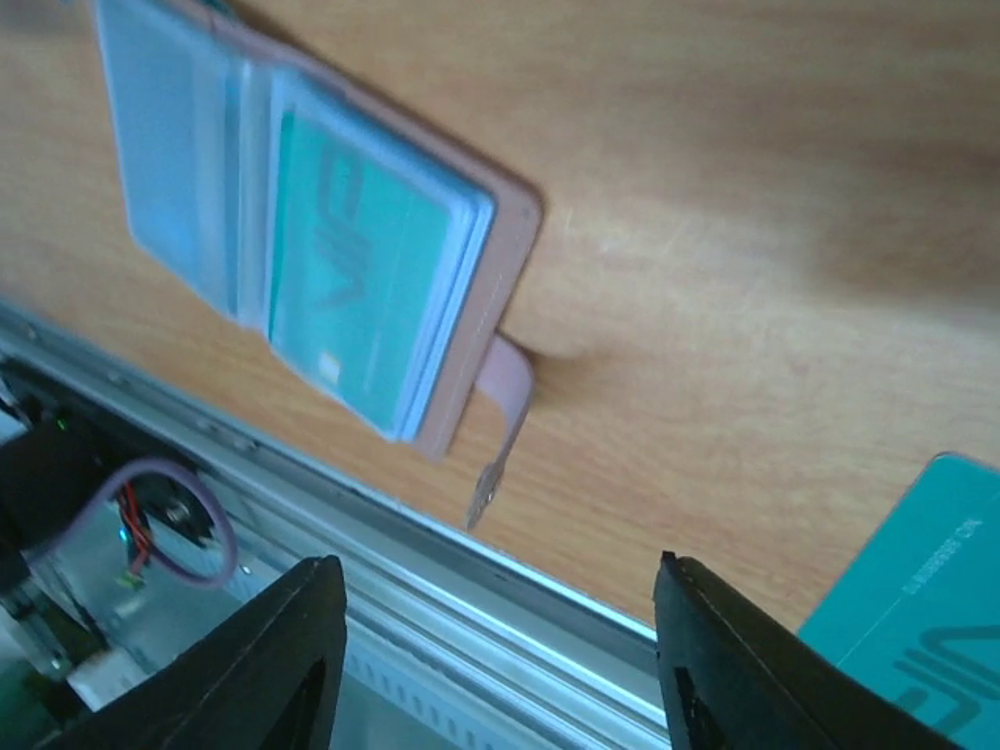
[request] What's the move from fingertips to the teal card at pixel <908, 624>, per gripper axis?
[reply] right 3.8 inches / down 1.8 inches / forward 1.3 inches
